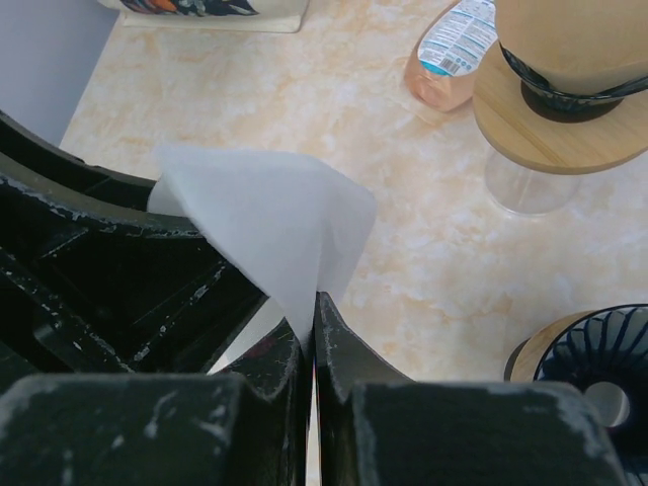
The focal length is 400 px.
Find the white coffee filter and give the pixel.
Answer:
(267, 218)

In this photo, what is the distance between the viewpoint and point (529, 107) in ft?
0.830

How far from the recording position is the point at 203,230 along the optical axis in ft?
0.416

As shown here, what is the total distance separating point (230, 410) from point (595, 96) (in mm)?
241

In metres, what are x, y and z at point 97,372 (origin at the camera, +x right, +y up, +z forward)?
(-0.061, -0.034, 0.107)

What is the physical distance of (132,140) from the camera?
1.887 feet

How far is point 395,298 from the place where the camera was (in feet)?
1.291

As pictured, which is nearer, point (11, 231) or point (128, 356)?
point (11, 231)

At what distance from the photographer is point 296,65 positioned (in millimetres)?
513

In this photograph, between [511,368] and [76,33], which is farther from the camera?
[76,33]

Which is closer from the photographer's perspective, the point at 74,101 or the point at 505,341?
the point at 505,341

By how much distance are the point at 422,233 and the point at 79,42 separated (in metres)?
0.668

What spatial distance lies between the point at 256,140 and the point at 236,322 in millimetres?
396

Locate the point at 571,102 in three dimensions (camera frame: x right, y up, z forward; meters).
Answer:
(0.138, 0.080, 0.219)

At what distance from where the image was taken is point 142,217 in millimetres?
114

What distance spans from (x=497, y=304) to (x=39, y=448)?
0.380m

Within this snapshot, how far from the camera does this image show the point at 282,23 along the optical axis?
1.738 feet

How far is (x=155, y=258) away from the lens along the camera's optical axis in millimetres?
122
